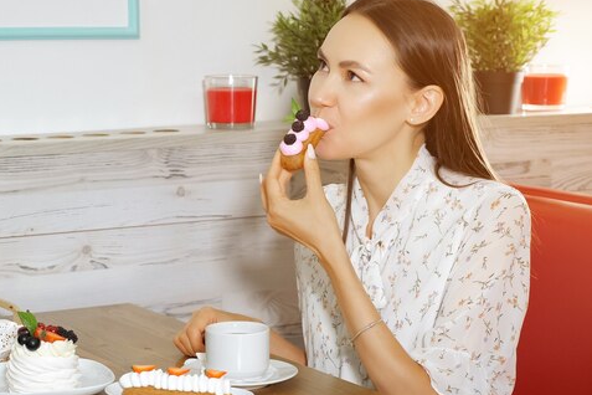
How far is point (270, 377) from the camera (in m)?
1.646
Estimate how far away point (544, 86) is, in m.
2.984
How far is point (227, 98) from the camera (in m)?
2.555
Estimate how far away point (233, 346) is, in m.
1.608
